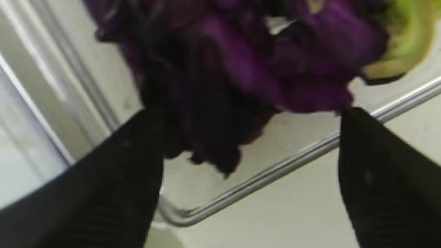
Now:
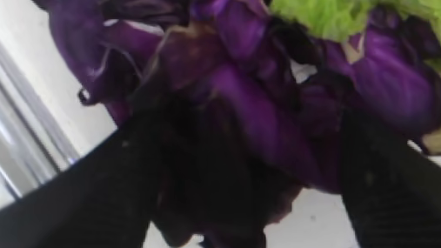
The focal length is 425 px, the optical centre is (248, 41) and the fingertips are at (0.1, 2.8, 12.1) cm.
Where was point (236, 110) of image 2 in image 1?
[220, 49]
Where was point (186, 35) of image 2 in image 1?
out of view
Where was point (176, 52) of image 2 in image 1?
out of view
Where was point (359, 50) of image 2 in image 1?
[319, 3]
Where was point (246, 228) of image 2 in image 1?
[225, 144]
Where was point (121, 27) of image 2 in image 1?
out of view
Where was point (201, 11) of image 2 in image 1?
out of view
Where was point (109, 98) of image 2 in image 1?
[119, 37]
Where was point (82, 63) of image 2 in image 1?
[99, 9]
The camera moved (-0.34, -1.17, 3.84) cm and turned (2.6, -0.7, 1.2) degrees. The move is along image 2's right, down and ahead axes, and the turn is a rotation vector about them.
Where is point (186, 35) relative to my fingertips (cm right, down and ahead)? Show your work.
In image 1: out of view, so can't triangulate
Depth by eye ≈ 12.2 cm
Right of the camera = (x − centre x) × depth ÷ focal length = (186 − 248) × 12.2 ÷ 425 = -1.8 cm
Down from the camera = (y − centre y) × depth ÷ focal length = (35 − 41) × 12.2 ÷ 425 = -0.2 cm
From the fingertips = (right, down, depth) − fingertips = (-1.8, -0.2, 12.2) − (0.1, 2.8, 12.1) = (-1.9, -3.0, 0.1) cm
Between the fingers? no
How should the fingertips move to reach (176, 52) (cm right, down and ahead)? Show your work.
In image 1: out of view, so can't triangulate
Depth by eye ≈ 12.0 cm
Right of the camera = (x − centre x) × depth ÷ focal length = (176 − 248) × 12.0 ÷ 425 = -2.0 cm
Down from the camera = (y − centre y) × depth ÷ focal length = (52 − 41) × 12.0 ÷ 425 = 0.3 cm
From the fingertips = (right, down, depth) − fingertips = (-2.0, 0.3, 12.0) − (0.1, 2.8, 12.1) = (-2.1, -2.5, -0.1) cm
Between the fingers? no
